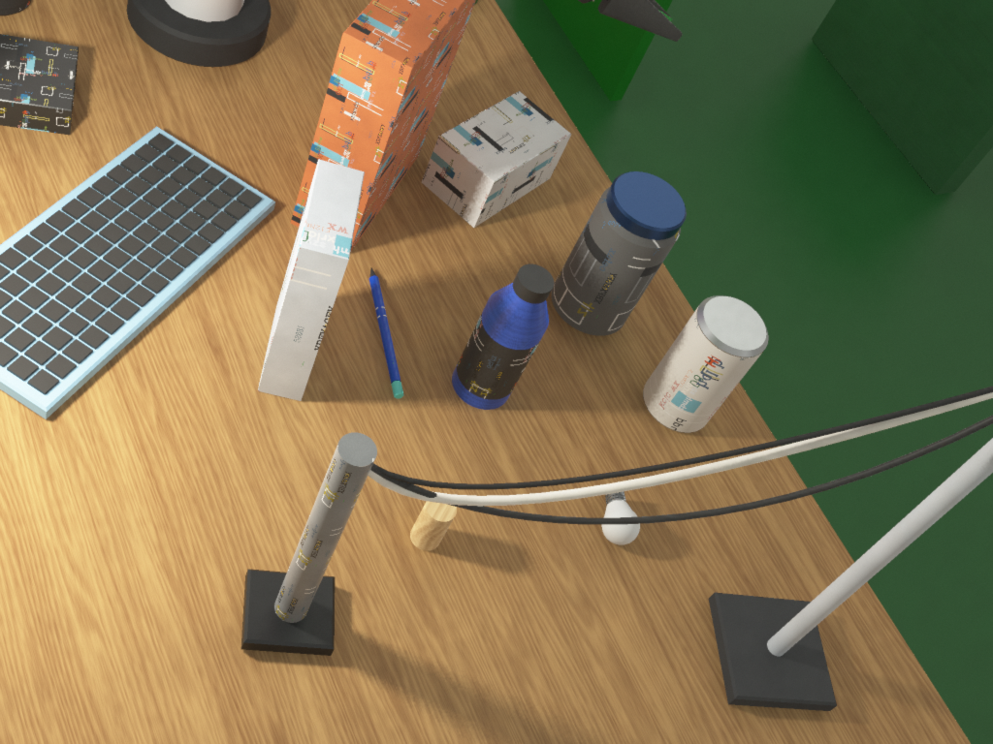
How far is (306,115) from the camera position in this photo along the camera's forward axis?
1.216 meters

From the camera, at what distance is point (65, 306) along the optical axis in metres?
0.976

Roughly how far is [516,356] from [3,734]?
1.522 ft

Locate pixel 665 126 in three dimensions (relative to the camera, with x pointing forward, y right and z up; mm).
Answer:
(2927, 397, 577)

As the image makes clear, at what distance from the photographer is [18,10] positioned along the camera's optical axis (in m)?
1.167

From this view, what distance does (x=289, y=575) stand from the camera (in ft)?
2.748

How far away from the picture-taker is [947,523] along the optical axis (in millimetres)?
2440

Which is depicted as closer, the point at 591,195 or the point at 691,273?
the point at 591,195

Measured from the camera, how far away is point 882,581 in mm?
2297

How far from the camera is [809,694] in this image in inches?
38.50

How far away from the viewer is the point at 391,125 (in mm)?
1006

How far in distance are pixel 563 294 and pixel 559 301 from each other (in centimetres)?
1.2

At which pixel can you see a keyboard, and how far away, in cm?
[112, 263], 101.3 cm

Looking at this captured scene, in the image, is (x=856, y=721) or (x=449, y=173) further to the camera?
(x=449, y=173)

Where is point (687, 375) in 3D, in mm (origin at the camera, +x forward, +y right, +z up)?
(1066, 163, -3)

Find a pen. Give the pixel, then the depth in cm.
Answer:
(386, 335), 107.0 cm

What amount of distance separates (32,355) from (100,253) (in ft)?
0.384

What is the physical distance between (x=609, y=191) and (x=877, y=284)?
1915 mm

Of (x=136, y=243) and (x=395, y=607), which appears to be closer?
(x=395, y=607)
